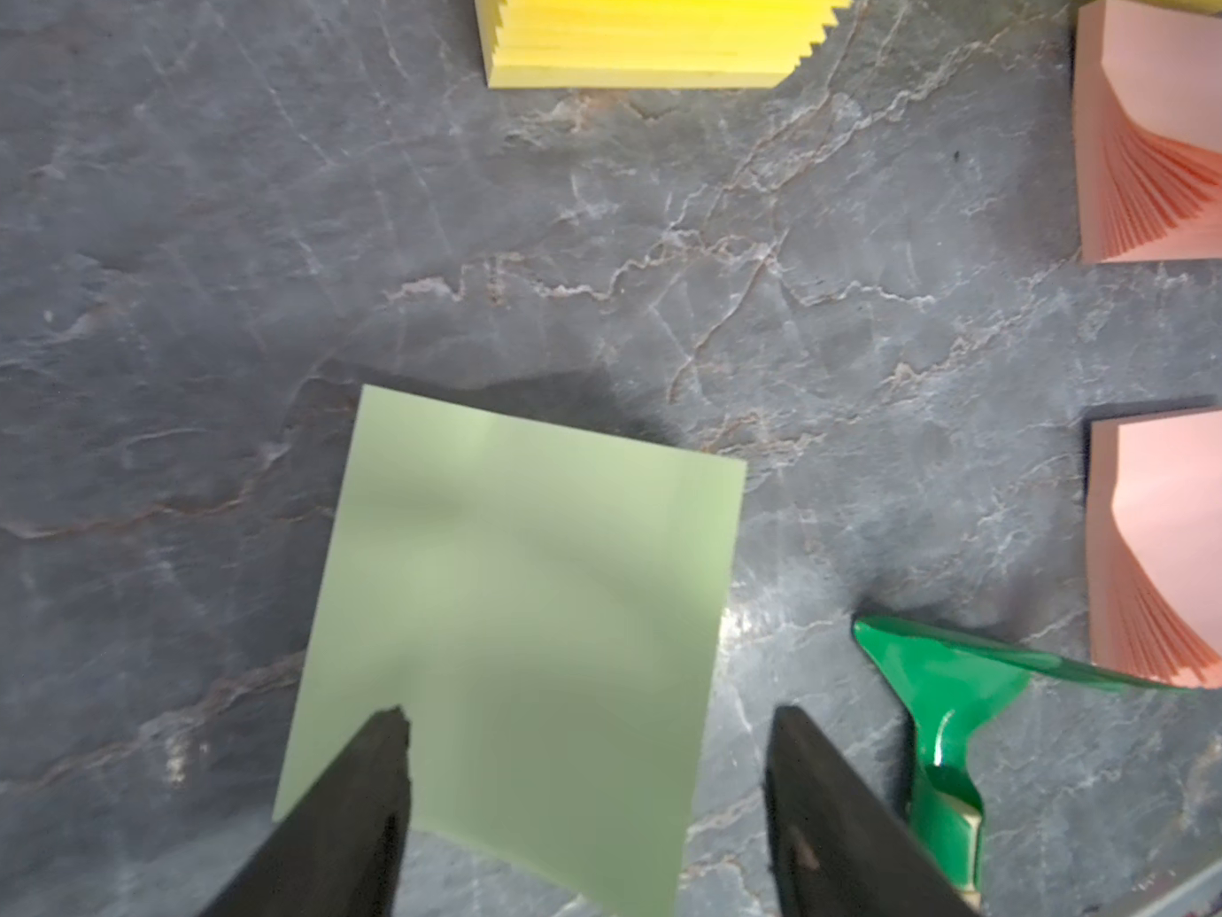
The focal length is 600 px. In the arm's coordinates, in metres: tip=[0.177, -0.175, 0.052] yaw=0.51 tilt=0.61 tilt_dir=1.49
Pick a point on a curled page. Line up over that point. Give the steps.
Curled page: at (1214, 602)
Spot straight below the gripper: (510, 653)
Error right in the picture ≈ 0.209 m
Error up in the picture ≈ -0.003 m
Picture right, in the arm's axes = (cos(yaw), sin(yaw)) = (cos(0.51), sin(0.51)) = (0.873, 0.488)
Picture up, in the arm's axes = (-sin(yaw), cos(yaw)) = (-0.488, 0.873)
Move = error right × picture right + error up × picture up = 0.209 × (0.873, 0.488) + (-0.003) × (-0.488, 0.873) = (0.184, 0.099) m
New position = tip + move = (0.177, -0.175) + (0.184, 0.099) = (0.361, -0.076) m
Distance to move = √(0.184² + 0.099²) = 0.209 m
Already lined up (within 0.02 m)? 0.209 ≥ 0.02, so no
